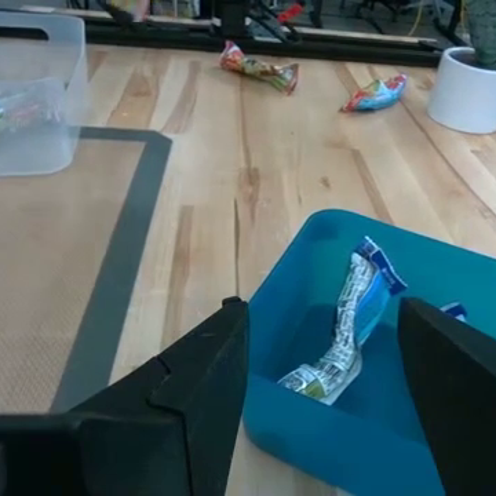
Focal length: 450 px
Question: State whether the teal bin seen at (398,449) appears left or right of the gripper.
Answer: That's right.

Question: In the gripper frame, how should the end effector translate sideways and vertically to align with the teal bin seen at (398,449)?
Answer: It's 29 mm to the right and 72 mm down.

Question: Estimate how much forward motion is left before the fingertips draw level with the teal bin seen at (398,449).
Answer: About 32 mm, forward only.

